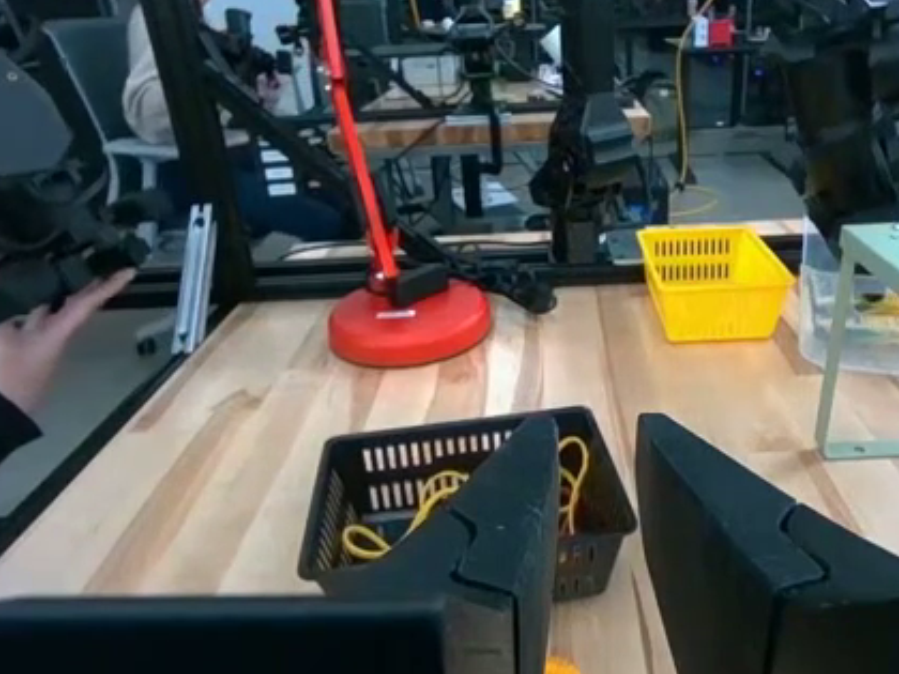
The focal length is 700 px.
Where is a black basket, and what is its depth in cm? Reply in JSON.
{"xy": [377, 465], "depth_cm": 40.5}
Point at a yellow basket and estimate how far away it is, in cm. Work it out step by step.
Position in the image: (739, 307)
Opposite edges: (649, 284), (790, 284)
Span in the image = 790 - 649 = 141 px
True span ≈ 11.4 cm
Depth = focal length × true span / span in the image = 700 × 11.4 / 141 = 56.6 cm
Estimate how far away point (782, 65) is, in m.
0.490
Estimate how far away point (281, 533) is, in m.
0.411
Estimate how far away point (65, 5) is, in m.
3.113
